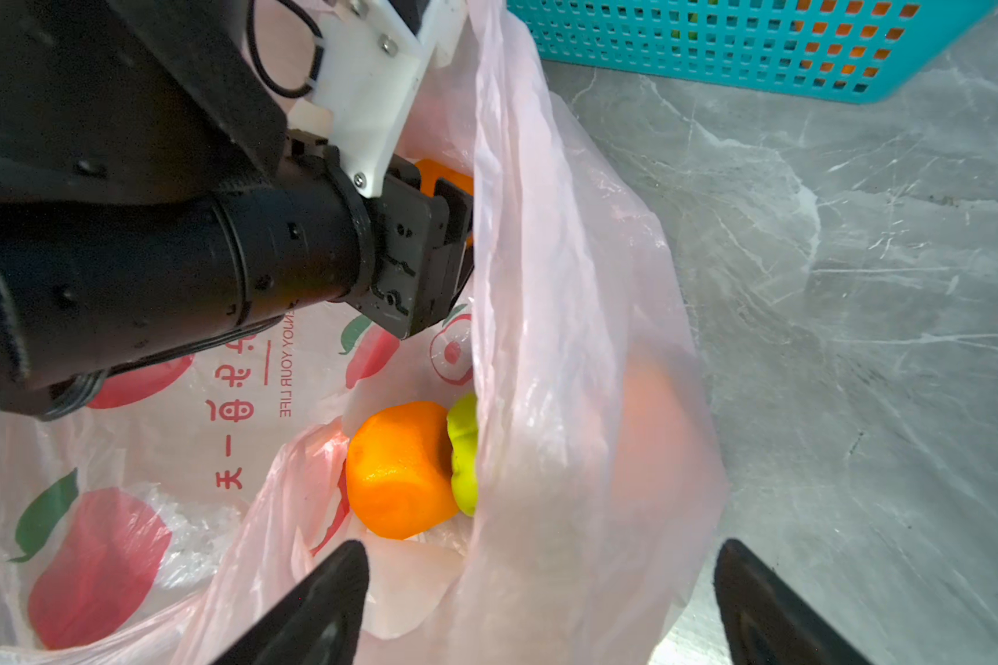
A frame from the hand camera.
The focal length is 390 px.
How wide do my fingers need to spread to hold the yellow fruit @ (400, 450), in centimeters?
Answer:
I'd say 5.3 cm.
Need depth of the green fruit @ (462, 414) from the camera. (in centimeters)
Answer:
Roughly 21.0 cm.
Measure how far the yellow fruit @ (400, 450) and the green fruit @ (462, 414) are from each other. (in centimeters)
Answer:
Close to 3.7 cm.
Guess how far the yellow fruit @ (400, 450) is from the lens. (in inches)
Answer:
Estimated at 8.1 in.
